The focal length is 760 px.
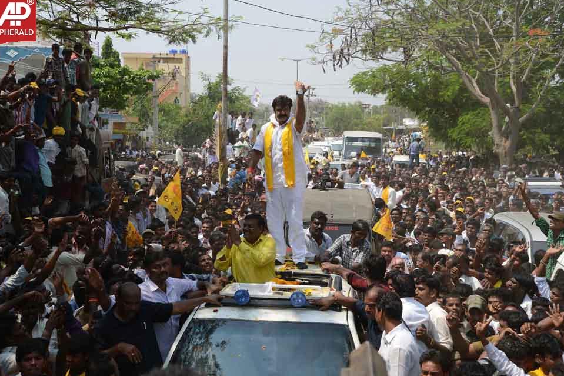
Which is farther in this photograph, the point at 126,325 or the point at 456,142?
the point at 456,142

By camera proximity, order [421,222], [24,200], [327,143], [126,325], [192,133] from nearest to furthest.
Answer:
[126,325], [24,200], [421,222], [327,143], [192,133]

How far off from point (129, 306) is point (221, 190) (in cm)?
1304

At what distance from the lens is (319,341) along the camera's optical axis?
188 inches

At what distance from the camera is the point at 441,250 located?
33.4ft

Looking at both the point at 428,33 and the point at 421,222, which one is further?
the point at 428,33

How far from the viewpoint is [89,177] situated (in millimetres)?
12289

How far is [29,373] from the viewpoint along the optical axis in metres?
4.74

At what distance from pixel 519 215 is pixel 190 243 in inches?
197

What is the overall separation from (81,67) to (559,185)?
11219 mm

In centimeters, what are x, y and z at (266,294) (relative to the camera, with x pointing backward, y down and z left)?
(-506, 71, 10)

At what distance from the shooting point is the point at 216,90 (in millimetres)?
57797

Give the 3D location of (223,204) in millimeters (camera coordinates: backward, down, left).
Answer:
(-15011, 325, 1160)

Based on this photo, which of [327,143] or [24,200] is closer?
[24,200]

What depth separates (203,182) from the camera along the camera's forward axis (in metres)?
20.3

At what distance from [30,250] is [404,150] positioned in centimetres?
5058

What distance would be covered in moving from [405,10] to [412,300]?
18.6 metres

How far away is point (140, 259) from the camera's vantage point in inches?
308

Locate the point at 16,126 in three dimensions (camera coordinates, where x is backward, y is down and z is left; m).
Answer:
(-9.33, -0.76, 3.25)

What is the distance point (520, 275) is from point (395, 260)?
1.30m

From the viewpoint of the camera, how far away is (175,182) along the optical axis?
12191mm

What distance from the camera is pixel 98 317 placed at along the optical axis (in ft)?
19.5

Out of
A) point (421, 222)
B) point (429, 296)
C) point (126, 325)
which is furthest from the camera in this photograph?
point (421, 222)
